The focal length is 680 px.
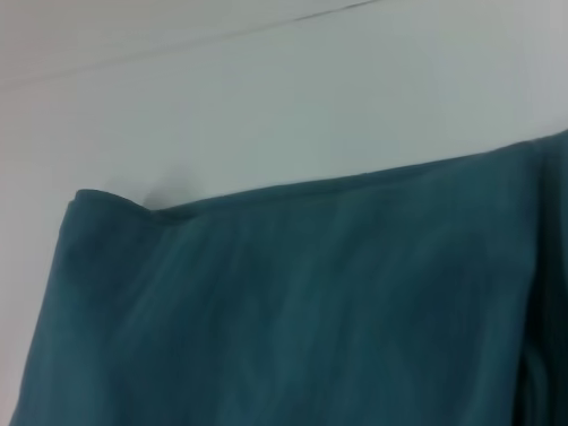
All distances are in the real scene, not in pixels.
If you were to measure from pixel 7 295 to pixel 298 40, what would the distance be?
8.81 inches

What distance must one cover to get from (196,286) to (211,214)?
43 mm

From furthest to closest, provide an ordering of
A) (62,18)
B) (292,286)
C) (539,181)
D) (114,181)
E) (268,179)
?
(62,18) → (114,181) → (268,179) → (292,286) → (539,181)

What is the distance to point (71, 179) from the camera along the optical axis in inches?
16.66

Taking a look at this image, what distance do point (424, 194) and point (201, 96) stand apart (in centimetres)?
16.5

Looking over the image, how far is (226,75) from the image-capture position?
385 mm

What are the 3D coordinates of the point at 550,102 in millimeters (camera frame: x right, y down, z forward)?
(104, -43, 267)

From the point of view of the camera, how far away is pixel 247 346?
0.284m

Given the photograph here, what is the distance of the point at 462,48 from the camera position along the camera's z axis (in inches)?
11.92

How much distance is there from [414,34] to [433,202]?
0.311ft

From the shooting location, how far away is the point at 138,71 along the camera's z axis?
434mm

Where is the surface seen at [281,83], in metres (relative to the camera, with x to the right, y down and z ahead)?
(-0.001, -0.067, 0.358)

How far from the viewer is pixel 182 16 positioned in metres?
0.434

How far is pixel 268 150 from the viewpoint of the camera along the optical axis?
341mm

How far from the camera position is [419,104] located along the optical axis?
302 millimetres

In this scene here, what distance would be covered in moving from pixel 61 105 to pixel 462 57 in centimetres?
28.0

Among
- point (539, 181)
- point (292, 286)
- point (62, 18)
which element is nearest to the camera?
point (539, 181)

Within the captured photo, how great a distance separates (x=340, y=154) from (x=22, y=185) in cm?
23.7

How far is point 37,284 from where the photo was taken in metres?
0.396

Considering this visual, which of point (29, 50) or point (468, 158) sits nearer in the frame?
point (468, 158)

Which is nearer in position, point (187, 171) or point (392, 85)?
point (392, 85)

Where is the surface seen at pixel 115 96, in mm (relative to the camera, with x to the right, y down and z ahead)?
(-105, -73, 437)
